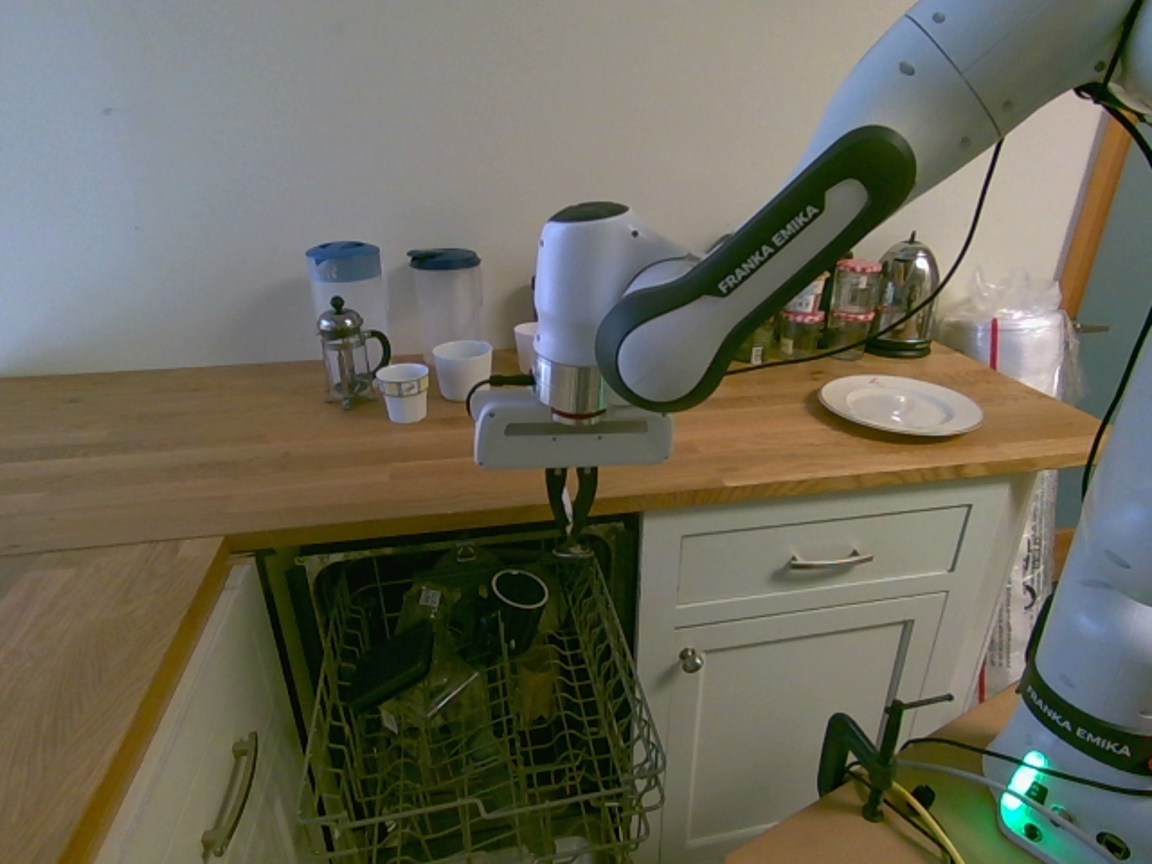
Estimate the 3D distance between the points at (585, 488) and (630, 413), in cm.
10.7
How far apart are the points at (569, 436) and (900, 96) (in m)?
0.395
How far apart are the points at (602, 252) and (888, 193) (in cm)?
22.2
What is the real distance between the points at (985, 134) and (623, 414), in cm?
36.1
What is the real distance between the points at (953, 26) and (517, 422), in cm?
45.5
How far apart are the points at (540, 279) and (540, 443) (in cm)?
16.6
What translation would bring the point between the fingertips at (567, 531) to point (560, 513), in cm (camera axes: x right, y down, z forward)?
-0.7, -2.3, -2.8
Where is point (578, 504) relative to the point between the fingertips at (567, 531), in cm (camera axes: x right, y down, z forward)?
1.2, -3.3, -3.1
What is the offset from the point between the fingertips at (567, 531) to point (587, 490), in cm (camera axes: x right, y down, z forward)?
2.1, -4.9, -3.9
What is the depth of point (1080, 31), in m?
0.441
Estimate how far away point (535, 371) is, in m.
0.679
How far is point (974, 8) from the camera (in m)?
0.450
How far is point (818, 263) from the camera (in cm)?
49.4
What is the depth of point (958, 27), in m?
0.455
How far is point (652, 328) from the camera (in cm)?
52.4
